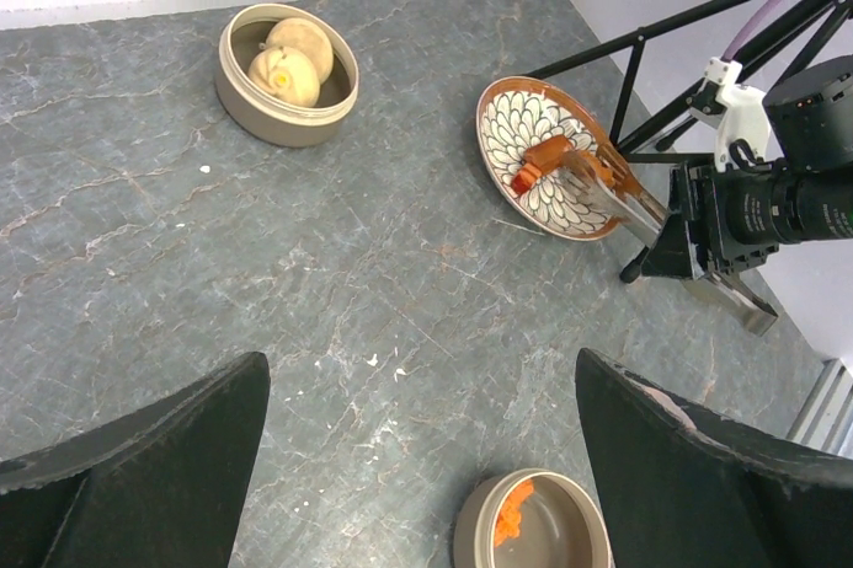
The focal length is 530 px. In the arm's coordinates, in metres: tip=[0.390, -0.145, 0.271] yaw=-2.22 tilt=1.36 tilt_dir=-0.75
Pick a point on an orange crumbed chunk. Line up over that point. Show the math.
Orange crumbed chunk: at (507, 523)
Spot straight below the gripper: (264, 476)
Error right in the image: about 0.175 m
Error up in the image: about -0.029 m
Image right, in the arm's axes = (cos(yaw), sin(yaw)) = (cos(-2.22), sin(-2.22)) = (-0.605, -0.797)
Image up, in the arm's axes = (-sin(yaw), cos(yaw)) = (0.797, -0.605)
Move = error right * image right + error up * image up = 0.175 * (-0.605, -0.797) + (-0.029) * (0.797, -0.605) = (-0.129, -0.122) m
New position = tip + move = (0.390, -0.145) + (-0.129, -0.122) = (0.261, -0.267) m
Length of the move = sqrt((-0.129)^2 + (-0.122)^2) = 0.178 m
Already lined up (within 0.02 m)? 0.178 >= 0.02, so no
